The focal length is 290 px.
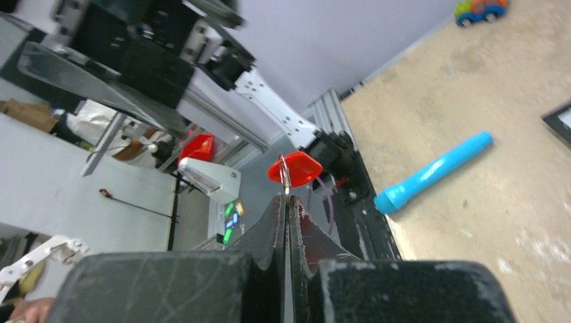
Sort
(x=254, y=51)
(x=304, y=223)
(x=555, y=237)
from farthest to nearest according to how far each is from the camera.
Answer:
(x=254, y=51), (x=555, y=237), (x=304, y=223)

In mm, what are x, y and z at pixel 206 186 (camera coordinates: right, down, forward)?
(-275, 69, 952)

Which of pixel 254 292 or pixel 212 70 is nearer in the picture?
pixel 254 292

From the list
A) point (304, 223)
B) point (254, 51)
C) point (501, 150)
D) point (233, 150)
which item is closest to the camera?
point (304, 223)

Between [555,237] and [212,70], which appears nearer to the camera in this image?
[555,237]

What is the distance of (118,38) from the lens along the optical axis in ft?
0.72

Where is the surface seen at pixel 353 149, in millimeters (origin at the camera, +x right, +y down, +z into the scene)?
(154, -41, 726)

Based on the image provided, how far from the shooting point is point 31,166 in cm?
224.1

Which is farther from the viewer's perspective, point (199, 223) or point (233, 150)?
point (199, 223)

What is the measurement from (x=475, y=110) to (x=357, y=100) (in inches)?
12.18

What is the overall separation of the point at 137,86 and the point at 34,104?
3153mm

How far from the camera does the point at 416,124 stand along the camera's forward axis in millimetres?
646

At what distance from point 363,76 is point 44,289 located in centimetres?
217.4

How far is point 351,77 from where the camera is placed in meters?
0.87

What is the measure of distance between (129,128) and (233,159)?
457mm

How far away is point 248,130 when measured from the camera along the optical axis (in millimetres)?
954

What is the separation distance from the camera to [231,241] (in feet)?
2.90

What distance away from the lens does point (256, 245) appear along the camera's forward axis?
8.4 centimetres

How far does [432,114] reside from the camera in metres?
0.63

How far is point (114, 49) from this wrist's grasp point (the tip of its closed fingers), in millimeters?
190

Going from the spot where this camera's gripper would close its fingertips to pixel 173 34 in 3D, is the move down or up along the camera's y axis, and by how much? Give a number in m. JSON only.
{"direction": "up", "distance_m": 0.132}

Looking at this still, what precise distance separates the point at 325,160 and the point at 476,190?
28.2cm

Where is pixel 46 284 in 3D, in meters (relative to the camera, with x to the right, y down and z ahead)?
(-1.494, 0.731, 1.768)

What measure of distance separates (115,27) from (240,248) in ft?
0.72

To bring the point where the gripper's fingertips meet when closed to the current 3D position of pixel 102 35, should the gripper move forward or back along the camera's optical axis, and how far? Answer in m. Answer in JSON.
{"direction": "forward", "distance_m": 0.068}

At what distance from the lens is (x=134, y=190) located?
2855 millimetres

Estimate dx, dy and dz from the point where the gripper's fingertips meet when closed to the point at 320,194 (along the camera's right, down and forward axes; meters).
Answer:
(0.076, 0.047, 0.584)
